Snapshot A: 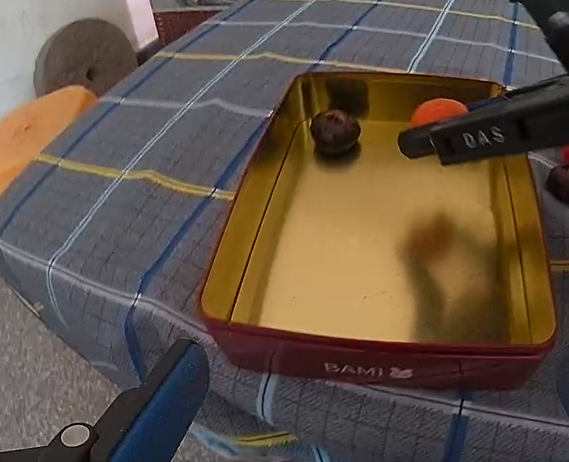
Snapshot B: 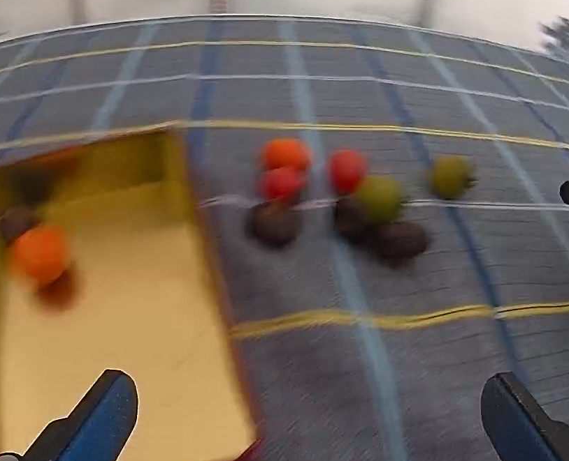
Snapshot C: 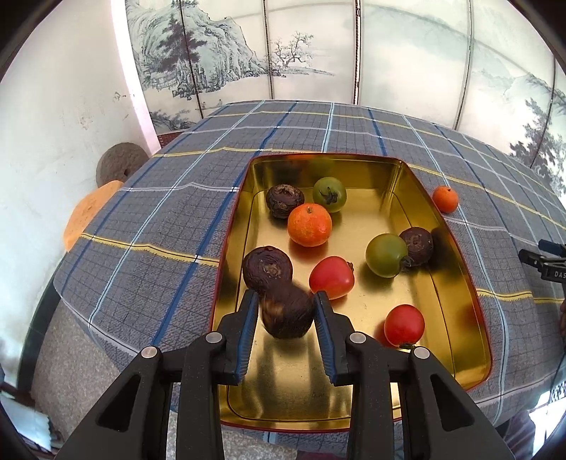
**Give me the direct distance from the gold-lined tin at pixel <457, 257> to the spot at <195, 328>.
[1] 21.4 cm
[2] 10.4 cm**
1

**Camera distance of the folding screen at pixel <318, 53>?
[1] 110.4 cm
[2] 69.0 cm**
2

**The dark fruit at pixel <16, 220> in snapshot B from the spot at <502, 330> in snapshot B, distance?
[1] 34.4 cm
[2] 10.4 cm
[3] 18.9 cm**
1

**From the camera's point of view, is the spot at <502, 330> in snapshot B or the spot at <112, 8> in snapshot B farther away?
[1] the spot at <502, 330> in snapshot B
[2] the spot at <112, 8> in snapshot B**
2

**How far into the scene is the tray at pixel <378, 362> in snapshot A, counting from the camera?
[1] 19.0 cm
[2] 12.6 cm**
1

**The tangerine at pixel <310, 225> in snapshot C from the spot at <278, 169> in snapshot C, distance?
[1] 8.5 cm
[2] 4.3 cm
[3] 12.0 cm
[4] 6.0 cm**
1

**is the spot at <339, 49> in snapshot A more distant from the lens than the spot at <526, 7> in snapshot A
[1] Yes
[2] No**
1

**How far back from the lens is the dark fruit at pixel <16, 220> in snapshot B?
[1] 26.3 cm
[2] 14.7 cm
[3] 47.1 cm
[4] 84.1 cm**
1

